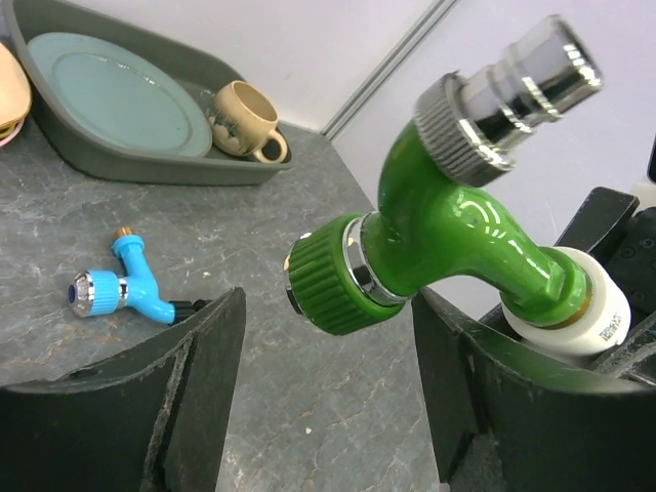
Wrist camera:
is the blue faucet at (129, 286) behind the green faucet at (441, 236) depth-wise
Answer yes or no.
yes
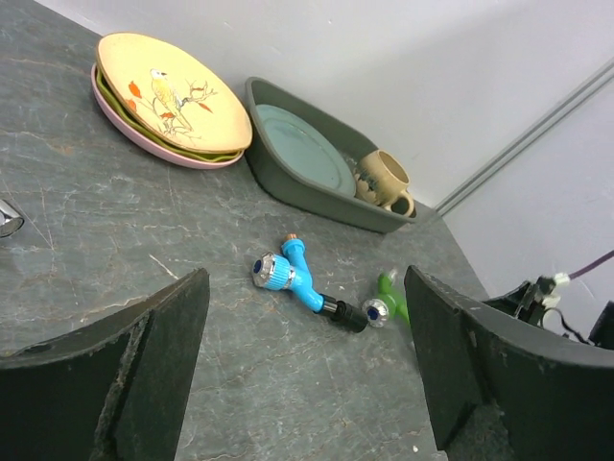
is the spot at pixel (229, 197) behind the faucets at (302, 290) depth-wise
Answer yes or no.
yes
